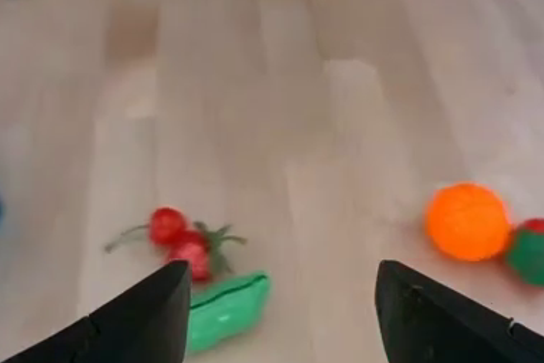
[request] Looking at this photo, which side of the glossy green toy pepper at column 227, row 304 holds the orange at column 465, row 211, right or left?
[reply] right
[request] Sliding the glossy green toy pepper at column 227, row 304 away from the orange at column 465, row 211? Push it left or right, as the camera sees it?
[reply] left
